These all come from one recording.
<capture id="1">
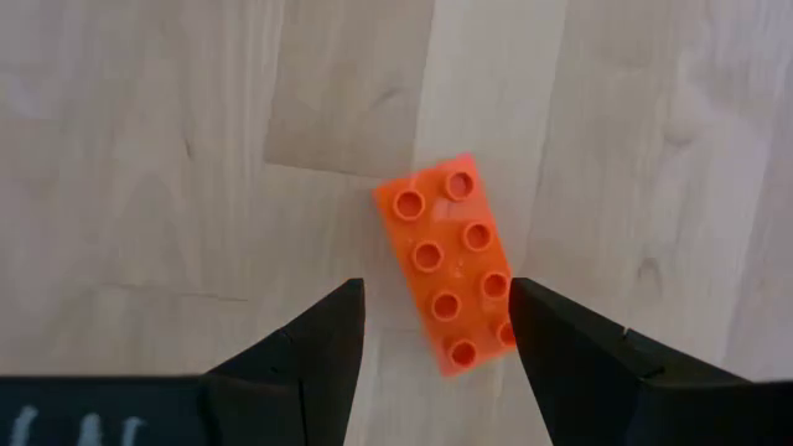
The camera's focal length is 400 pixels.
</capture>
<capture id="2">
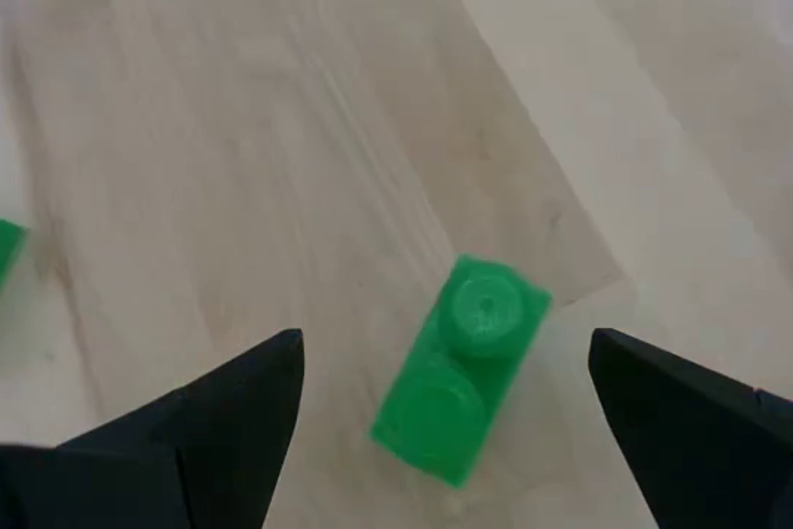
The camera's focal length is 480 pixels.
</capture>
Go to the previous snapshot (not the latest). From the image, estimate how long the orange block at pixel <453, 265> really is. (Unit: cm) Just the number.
6.3
